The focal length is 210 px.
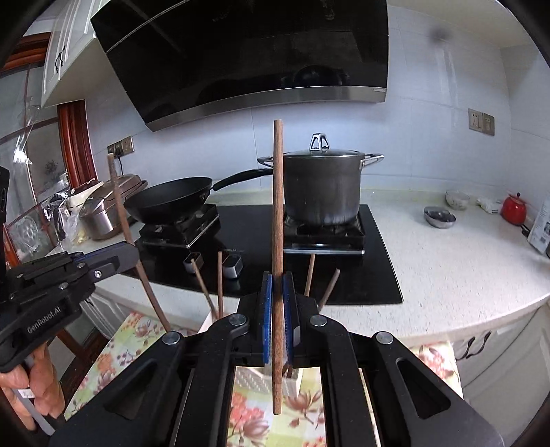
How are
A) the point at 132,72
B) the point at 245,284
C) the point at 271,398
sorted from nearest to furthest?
the point at 271,398 < the point at 245,284 < the point at 132,72

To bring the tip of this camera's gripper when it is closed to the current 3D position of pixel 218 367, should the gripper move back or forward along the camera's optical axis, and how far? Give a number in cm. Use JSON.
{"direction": "back", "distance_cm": 7.5}

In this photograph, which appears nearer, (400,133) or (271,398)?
(271,398)

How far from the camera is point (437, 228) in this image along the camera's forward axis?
1.695 feet

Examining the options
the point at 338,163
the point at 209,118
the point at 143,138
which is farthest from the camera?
the point at 143,138

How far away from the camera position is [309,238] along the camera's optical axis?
46.8 cm

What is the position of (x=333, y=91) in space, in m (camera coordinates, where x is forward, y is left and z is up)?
(0.534, -0.173, 0.413)

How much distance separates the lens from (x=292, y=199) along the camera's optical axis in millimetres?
462

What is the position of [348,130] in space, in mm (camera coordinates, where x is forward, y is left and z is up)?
(665, -256, 343)

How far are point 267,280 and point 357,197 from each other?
0.394 meters

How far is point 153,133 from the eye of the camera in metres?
0.811

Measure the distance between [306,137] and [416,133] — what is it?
0.423 meters

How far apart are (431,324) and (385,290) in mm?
117

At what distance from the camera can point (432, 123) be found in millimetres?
562

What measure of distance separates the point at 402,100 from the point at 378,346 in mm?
817

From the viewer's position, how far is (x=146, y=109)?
2.021 feet

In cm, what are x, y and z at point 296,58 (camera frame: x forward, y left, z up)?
(45.9, -5.7, 47.5)

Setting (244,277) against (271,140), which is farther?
(271,140)

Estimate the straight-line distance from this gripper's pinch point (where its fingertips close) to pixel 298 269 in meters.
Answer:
0.324

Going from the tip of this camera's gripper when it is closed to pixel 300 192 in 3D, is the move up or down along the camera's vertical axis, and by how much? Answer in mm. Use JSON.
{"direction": "up", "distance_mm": 110}

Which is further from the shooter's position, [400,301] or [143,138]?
[143,138]

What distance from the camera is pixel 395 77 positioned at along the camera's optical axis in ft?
1.720

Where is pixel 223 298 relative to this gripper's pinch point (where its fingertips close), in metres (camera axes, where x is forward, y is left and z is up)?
(0.263, 0.104, -0.103)

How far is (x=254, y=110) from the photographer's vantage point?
0.698 m

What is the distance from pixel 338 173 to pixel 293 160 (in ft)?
0.300

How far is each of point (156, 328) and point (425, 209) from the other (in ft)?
2.820

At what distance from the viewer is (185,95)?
57.9 cm
